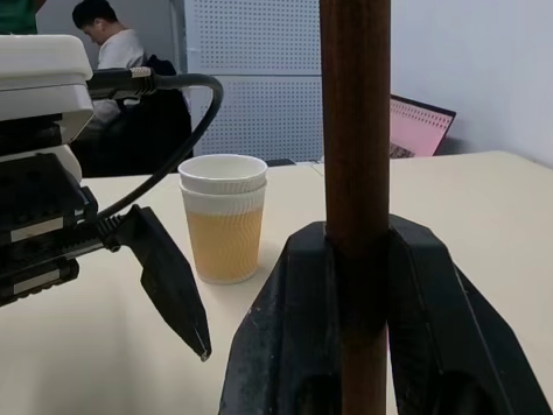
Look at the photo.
Relative to the camera, is the surface at <356, 400> nearer than the surface at <5, 217>?
yes
Relative to the camera, is the surface at <2, 127> nearer than the surface at <380, 6>?
no
Relative to the camera, is the surface at <380, 33> nearer than the surface at <65, 40>?
yes
